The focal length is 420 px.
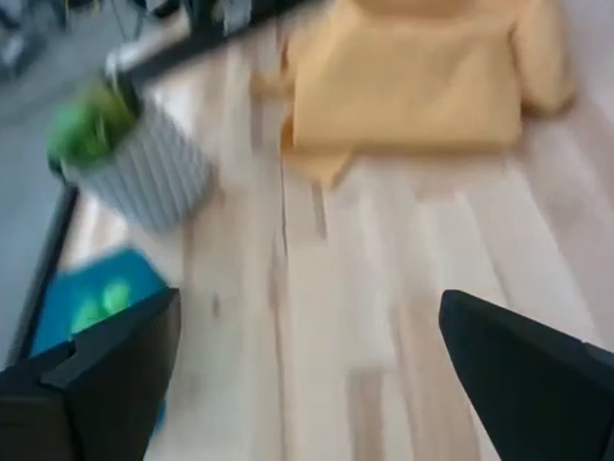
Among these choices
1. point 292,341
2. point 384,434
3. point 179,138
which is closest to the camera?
point 384,434

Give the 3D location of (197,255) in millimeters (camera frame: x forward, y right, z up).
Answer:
(463, -125, -28)

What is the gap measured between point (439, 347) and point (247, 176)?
0.965 feet

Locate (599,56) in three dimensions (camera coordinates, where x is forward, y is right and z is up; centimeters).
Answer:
(40.1, 26.8, 15.9)

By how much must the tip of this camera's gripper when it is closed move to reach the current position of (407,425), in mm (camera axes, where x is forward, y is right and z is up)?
(191, 70, -120)

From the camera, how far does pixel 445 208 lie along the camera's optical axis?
0.38 meters

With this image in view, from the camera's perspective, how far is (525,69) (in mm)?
381

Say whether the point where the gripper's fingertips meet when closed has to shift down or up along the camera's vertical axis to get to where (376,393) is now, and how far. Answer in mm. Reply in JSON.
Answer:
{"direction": "down", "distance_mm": 104}

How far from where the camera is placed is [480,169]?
0.39 metres

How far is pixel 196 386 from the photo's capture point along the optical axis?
1.237 feet

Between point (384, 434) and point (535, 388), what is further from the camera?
point (384, 434)

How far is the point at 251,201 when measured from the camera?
0.48 metres

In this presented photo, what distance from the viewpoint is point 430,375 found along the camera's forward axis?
312 millimetres

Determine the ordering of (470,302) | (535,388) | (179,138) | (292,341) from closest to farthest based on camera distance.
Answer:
(535,388) → (470,302) → (292,341) → (179,138)

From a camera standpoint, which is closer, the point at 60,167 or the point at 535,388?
the point at 535,388

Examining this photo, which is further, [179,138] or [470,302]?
[179,138]

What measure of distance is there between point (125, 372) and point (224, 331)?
0.34 m

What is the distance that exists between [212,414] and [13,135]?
346.0cm

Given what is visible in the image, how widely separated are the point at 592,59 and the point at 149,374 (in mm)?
473

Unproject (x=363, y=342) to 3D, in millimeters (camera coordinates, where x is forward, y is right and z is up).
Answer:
(343, 46, -92)

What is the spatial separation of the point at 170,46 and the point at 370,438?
0.72m

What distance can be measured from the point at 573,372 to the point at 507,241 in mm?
299

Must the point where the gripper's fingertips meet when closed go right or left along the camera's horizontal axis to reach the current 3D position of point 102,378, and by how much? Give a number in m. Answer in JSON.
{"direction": "left", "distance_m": 0.035}

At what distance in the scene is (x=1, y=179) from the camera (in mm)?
2648

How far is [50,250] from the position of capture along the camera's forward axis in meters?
0.58

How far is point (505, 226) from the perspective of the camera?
0.35m

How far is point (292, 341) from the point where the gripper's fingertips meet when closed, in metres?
0.27
